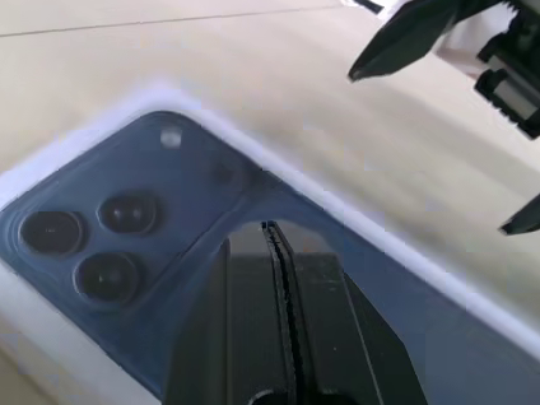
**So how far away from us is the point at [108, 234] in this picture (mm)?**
~145 mm

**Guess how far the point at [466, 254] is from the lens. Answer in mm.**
~266 mm

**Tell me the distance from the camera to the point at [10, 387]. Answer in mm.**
~112 mm

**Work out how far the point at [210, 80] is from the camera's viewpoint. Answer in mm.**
~275 mm

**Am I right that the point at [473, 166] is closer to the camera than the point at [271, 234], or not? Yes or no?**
no

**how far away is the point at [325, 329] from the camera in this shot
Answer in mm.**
~66 mm

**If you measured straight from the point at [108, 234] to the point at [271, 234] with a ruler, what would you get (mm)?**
~75 mm

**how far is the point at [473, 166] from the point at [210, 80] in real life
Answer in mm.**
~206 mm

